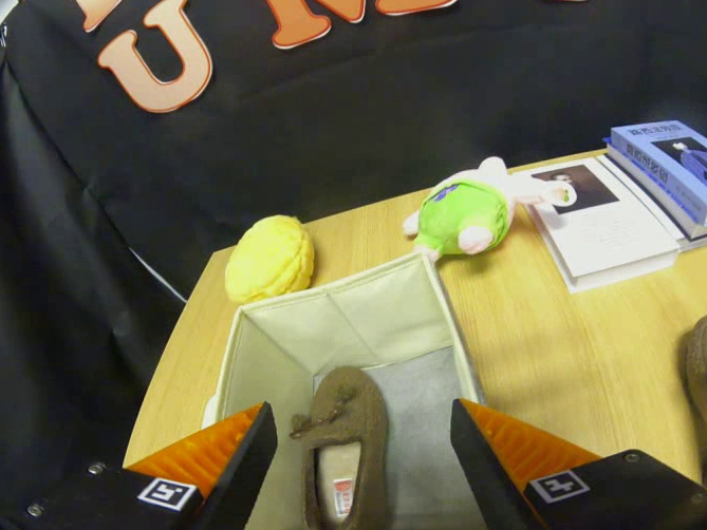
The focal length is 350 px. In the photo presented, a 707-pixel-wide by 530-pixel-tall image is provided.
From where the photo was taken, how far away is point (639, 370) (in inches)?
9.86

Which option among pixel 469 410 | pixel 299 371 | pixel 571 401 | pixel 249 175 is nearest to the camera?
pixel 469 410

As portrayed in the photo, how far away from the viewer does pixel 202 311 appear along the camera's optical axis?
714mm

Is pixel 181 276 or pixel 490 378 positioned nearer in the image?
pixel 490 378

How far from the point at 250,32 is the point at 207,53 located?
0.110m

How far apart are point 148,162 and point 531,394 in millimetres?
972

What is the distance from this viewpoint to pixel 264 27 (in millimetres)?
510

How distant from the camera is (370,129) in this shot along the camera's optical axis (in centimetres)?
66.4

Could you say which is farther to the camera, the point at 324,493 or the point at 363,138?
the point at 363,138

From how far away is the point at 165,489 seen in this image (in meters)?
0.063

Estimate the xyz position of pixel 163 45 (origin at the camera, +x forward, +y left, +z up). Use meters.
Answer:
(0.527, 0.425, 0.556)

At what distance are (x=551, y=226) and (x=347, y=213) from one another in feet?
1.412

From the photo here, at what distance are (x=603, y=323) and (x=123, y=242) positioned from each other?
3.983 ft

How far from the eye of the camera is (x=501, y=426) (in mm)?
110

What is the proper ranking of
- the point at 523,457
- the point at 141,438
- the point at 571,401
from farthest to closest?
the point at 141,438
the point at 571,401
the point at 523,457

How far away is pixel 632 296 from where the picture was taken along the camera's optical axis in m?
0.317

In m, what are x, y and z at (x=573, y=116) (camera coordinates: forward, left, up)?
(0.565, -0.465, 0.364)

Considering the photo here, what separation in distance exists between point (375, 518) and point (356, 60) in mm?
786

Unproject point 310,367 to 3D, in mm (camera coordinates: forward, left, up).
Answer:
(401, 53, -143)

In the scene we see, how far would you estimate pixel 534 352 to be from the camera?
33.4cm

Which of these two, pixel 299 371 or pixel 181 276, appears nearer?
pixel 299 371

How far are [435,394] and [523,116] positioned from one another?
0.627m

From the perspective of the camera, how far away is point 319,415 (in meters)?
0.343
